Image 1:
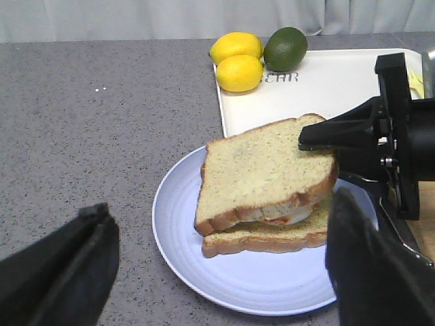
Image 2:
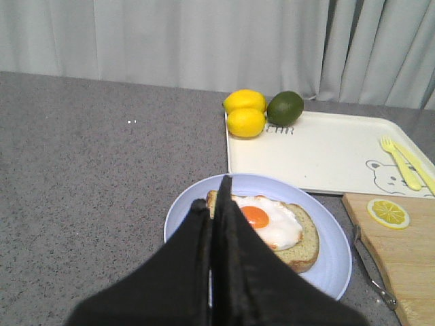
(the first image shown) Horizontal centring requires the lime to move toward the left.
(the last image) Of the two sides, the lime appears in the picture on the right.
